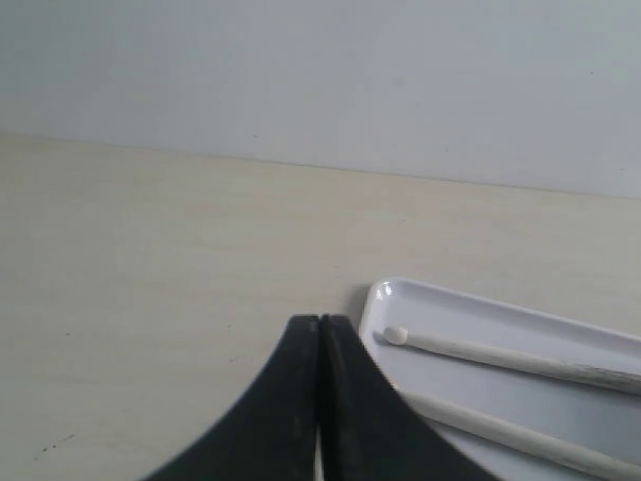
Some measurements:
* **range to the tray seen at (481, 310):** 47.1cm
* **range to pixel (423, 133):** 69.2cm
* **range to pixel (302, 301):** 45.8cm
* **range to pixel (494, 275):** 53.4cm
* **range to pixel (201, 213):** 56.7cm
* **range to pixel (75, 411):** 33.6cm
